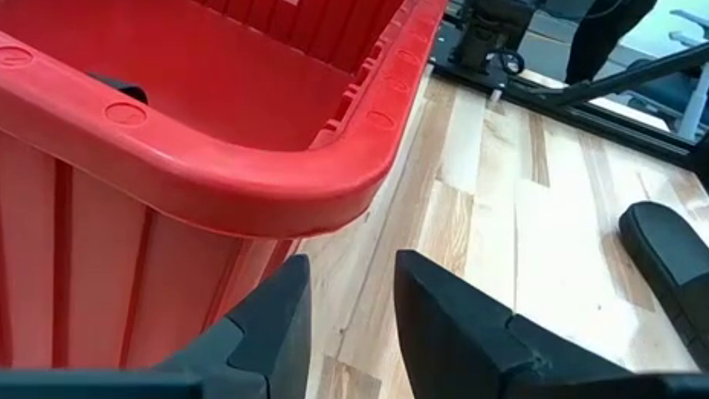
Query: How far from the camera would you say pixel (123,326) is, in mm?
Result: 154
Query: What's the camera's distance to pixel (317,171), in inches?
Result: 5.0
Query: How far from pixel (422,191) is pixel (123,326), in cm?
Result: 39.3
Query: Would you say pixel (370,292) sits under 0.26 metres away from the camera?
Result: No.
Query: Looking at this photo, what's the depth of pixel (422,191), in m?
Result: 0.516
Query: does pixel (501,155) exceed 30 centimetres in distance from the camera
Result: Yes.
